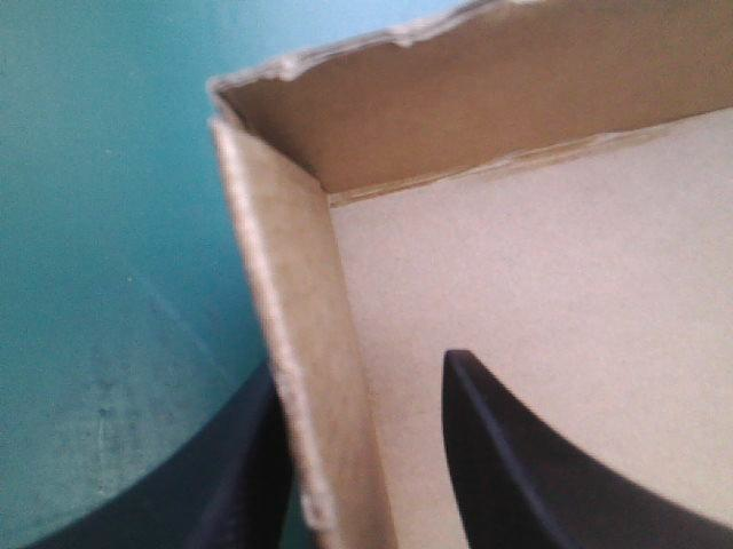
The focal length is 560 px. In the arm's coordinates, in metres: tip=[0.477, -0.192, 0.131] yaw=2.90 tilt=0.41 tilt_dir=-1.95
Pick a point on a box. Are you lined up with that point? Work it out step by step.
Box: pixel (495, 177)
Going straight down, the gripper lands at: (357, 356)
Gap right in the picture ~ 0.043 m
Gap up in the picture ~ 0.054 m
Picture right, in the arm's axes = (cos(yaw), sin(yaw)) = (cos(2.90), sin(2.90)) = (-0.971, 0.239)
Picture up, in the arm's axes = (-sin(yaw), cos(yaw)) = (-0.239, -0.971)
Move = gap right * picture right + gap up * picture up = 0.043 * (-0.971, 0.239) + 0.054 * (-0.239, -0.971) = (-0.055, -0.042) m
Target = tip + move = (0.477, -0.192) + (-0.055, -0.042) = (0.422, -0.234) m
Length of the move = sqrt((-0.055)**2 + (-0.042)**2) = 0.069 m
Lined up (within 0.02 m)? 0.069 >= 0.02, so no
